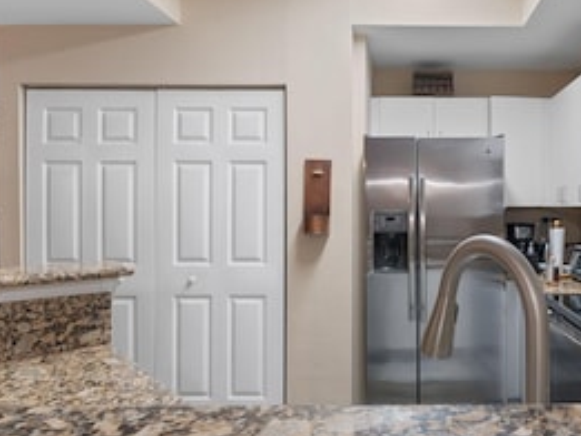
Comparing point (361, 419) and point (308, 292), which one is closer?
point (361, 419)

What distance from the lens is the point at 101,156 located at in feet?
11.9

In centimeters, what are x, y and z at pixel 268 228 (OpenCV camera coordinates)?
(-9, 6, 345)

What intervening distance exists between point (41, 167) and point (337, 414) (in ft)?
11.3

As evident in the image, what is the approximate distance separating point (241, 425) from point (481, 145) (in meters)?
2.93

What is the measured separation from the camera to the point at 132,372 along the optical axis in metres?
1.60

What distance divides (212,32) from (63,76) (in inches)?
33.5

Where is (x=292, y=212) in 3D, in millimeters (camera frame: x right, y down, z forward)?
(48, -31, 3394)

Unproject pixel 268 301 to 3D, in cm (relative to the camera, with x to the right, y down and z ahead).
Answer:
(-9, 47, 344)

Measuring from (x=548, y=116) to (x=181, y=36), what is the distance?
2219 mm

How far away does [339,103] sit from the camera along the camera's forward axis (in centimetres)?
331

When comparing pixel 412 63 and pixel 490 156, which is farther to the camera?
pixel 412 63

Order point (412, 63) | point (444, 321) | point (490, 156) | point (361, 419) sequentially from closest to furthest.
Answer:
point (361, 419) < point (444, 321) < point (490, 156) < point (412, 63)

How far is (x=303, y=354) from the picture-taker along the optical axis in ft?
11.0

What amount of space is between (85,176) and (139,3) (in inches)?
41.3

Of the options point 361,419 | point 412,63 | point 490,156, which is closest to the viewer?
point 361,419

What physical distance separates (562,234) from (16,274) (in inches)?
107

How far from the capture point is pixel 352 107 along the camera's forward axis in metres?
3.33

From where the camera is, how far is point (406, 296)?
3.23 metres

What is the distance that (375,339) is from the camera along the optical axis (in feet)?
10.8

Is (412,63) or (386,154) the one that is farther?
(412,63)

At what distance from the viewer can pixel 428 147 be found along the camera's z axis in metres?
3.20

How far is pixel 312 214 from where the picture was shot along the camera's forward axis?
3312mm
